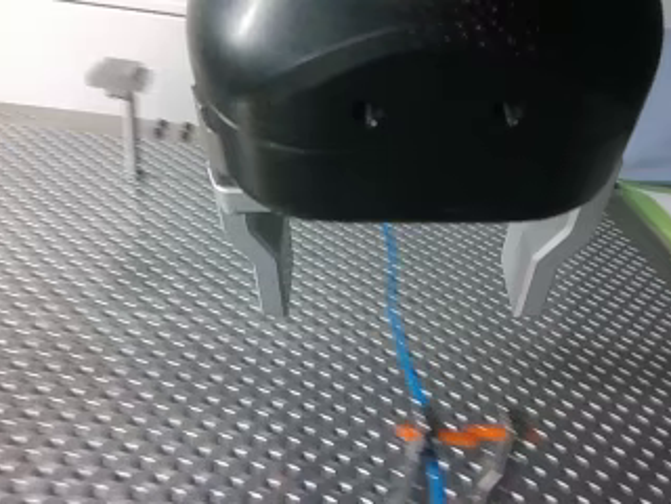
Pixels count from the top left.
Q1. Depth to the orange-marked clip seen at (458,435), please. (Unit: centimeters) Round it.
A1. 40cm

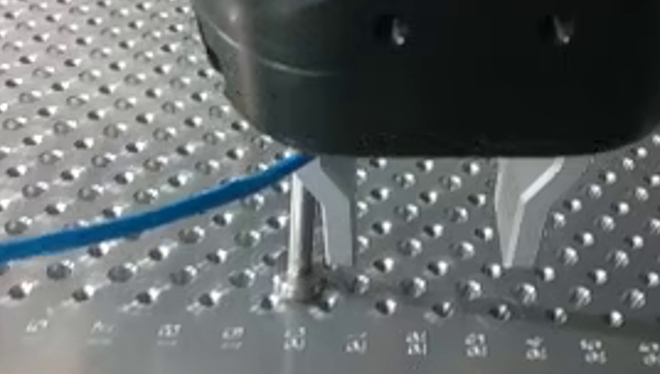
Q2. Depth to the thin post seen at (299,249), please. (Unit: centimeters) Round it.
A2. 25cm

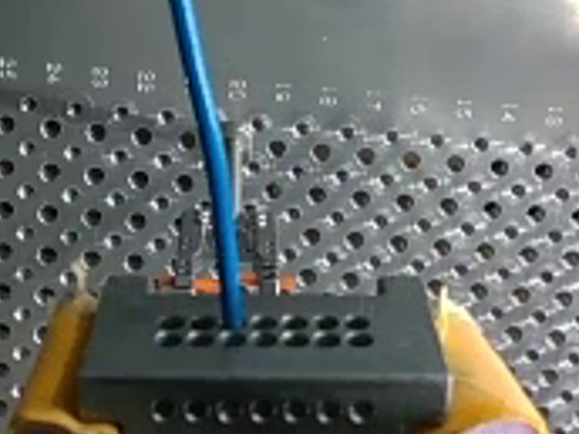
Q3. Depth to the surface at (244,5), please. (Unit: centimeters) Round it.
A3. 43cm

